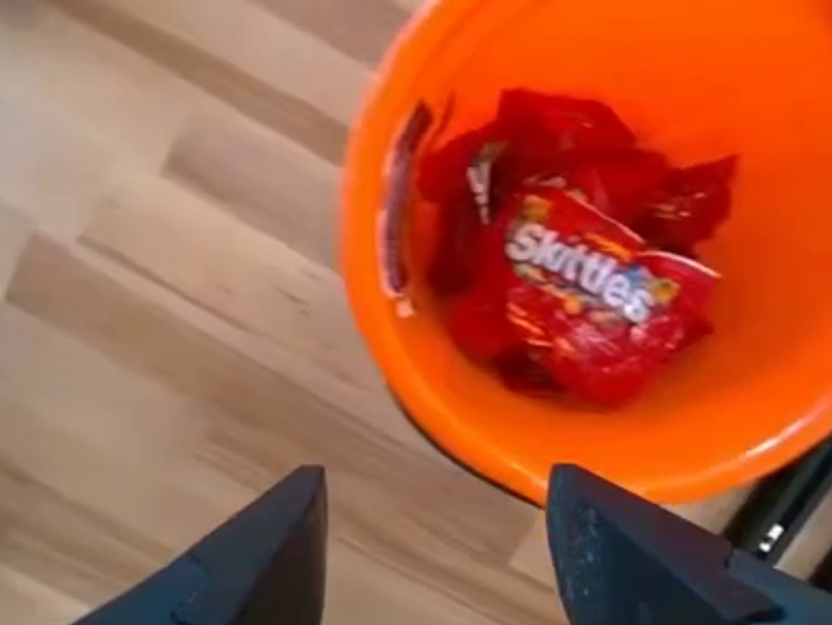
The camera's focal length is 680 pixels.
Could you tell me the side and height adjustment to line the gripper up with the red packets at (580, 264)? (in mm)
=> 59 mm to the right and 8 mm up, roughly.
Compute the depth of the red packets at (580, 264) in camera coordinates. (in mm)
=> About 240 mm.
